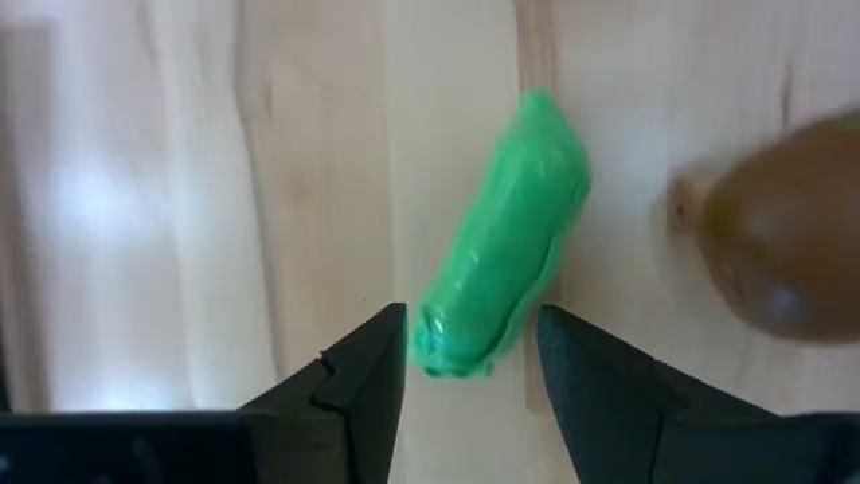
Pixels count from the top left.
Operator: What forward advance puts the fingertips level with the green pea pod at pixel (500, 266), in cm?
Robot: 0.8 centimeters.
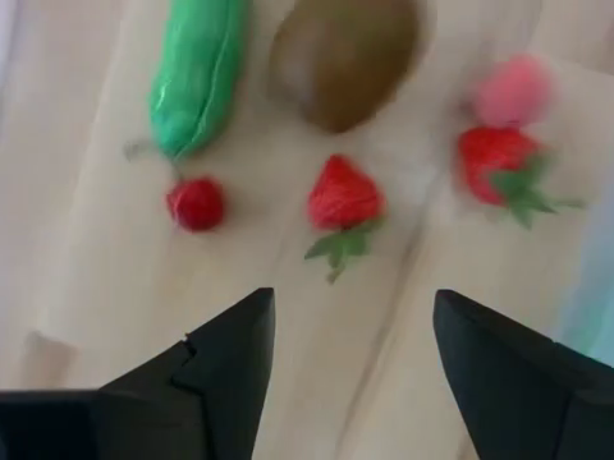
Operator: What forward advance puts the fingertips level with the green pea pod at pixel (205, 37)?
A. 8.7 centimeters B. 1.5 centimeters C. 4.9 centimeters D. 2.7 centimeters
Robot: A.
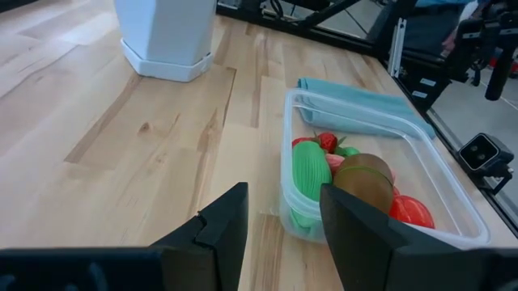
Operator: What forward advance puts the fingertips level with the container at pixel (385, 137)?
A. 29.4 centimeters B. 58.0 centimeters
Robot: A.
